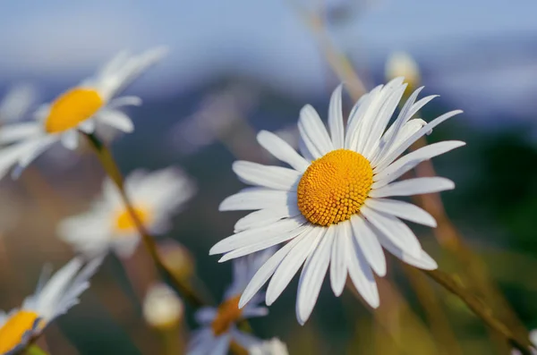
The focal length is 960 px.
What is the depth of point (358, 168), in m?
0.171
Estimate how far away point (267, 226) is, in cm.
17.6
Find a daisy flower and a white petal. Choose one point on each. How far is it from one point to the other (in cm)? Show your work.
Daisy flower: pixel (337, 198), depth: about 17.0 cm
White petal: pixel (313, 276), depth: about 15.7 cm
Gap across the image: about 1.3 cm
Depth gap = 17.0 - 15.7 = 1.3 cm
Distance = sqrt(gap across the image^2 + depth gap^2) = sqrt(1.3^2 + 1.3^2) = 1.8 cm
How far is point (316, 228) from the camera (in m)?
0.171
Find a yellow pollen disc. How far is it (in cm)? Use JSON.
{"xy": [335, 187], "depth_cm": 16.9}
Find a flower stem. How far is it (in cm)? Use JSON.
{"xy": [139, 224], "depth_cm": 21.0}
